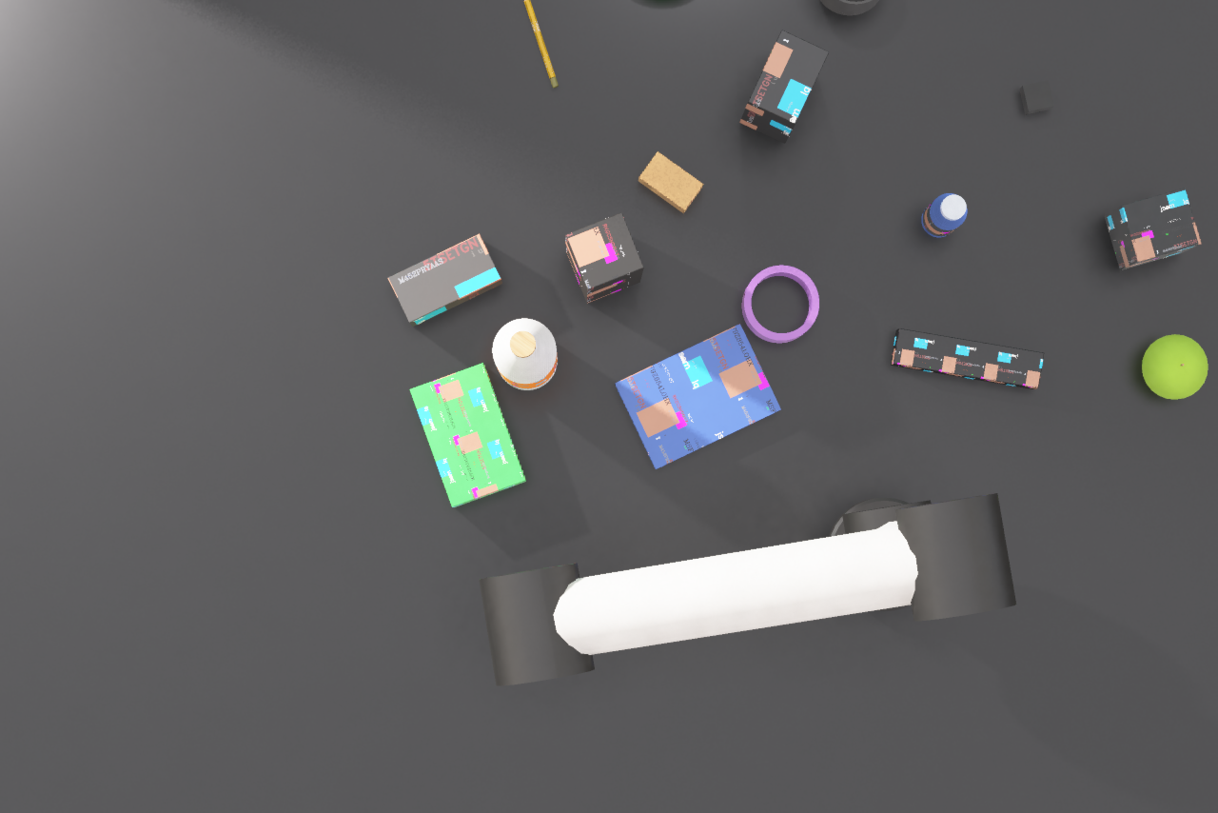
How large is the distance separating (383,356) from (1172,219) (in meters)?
0.990

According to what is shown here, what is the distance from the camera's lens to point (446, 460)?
11.346ft

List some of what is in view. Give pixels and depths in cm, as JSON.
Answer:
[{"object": "bottle", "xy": [525, 354], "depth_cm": 322.6}, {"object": "box", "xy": [1152, 228], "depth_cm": 342.9}]

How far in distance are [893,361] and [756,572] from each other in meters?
0.649

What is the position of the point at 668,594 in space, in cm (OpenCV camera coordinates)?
(6.3, 19.8, 295.7)

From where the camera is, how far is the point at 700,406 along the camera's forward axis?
3504 mm

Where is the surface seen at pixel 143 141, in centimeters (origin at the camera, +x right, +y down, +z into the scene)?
(-58.6, -33.3, 353.4)

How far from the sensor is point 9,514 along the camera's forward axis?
3511 mm

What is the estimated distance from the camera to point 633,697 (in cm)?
351.0

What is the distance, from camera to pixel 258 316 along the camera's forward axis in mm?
3526

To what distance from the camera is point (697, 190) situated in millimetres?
3502

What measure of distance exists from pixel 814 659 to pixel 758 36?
0.786 metres

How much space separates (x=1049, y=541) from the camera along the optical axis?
3.525m

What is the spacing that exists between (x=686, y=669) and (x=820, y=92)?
29.33 inches

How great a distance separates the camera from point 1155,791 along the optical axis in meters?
3.512
